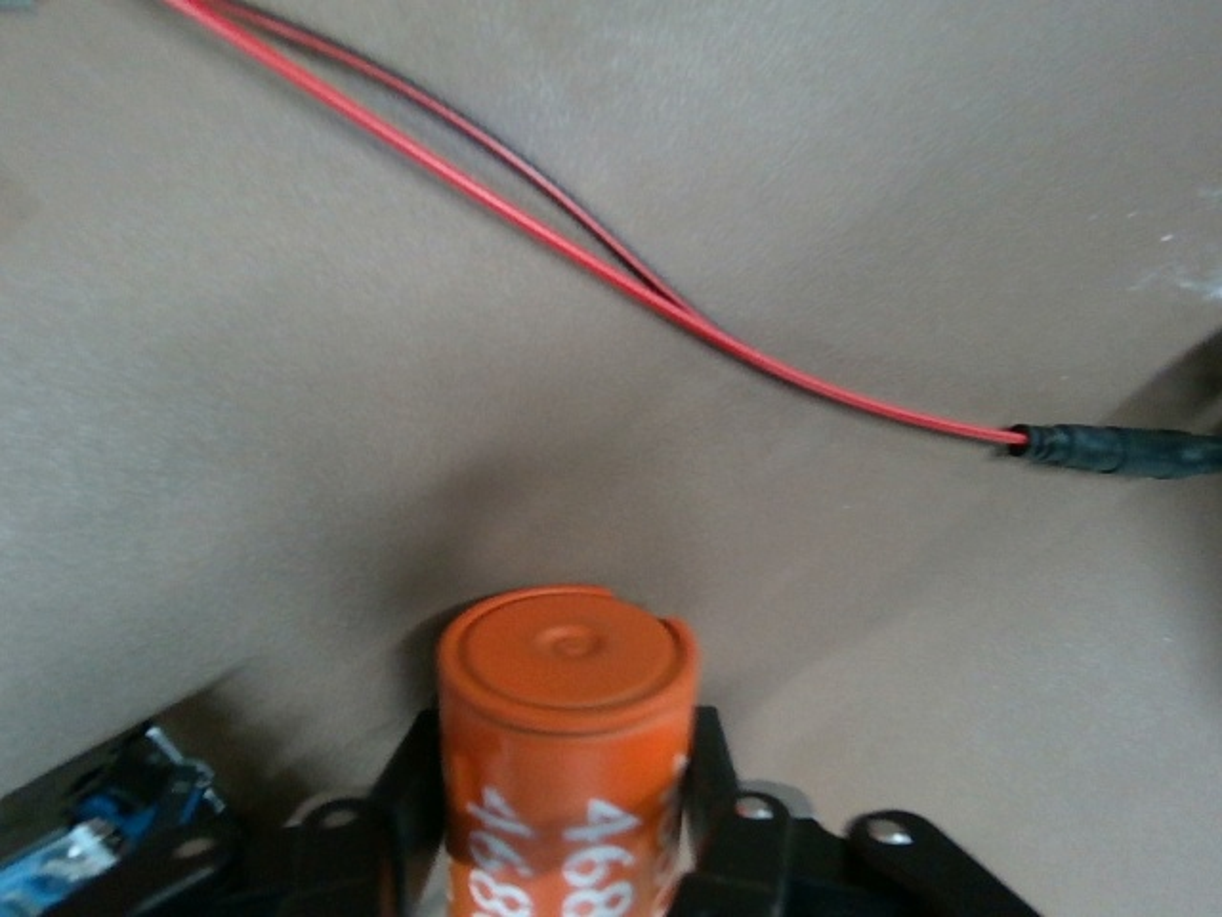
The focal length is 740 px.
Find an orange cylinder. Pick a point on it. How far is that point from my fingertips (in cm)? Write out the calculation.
Where the fingertips would meet: at (570, 746), depth ≈ 16.4 cm
Orange cylinder: at (566, 682), depth ≈ 12.4 cm
Ahead = object depth - fingertip depth = 12.4 - 16.4 = -4.0 cm
Right of the fingertips ≈ 0.2 cm
Down from the fingertips ≈ -2.6 cm
Straight-line distance = sqrt(ahead^2 + right^2 + down^2) = sqrt((-4.0)^2 + 0.2^2 + (-2.6)^2) = 4.8 cm
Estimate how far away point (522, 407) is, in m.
0.139
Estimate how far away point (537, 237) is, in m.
0.130
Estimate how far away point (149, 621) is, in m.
0.138
